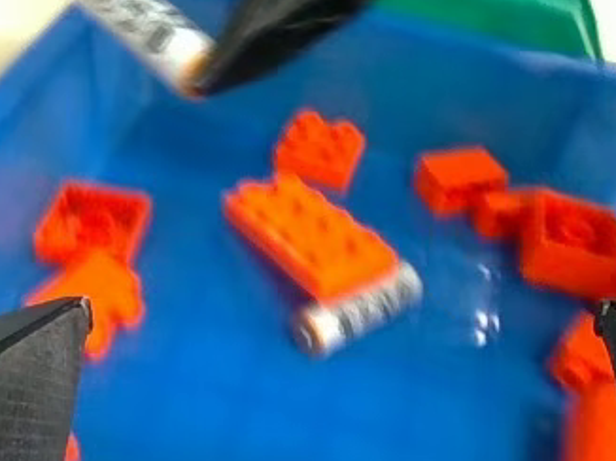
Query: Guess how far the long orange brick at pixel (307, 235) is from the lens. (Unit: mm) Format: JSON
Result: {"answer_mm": 250}
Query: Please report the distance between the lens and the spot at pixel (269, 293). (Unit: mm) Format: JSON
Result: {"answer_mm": 248}
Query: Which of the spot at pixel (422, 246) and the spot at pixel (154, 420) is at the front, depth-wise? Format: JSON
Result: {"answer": "spot at pixel (154, 420)"}
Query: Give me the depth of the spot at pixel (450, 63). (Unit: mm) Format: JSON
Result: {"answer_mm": 295}
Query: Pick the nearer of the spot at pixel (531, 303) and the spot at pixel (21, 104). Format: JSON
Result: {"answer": "spot at pixel (21, 104)"}
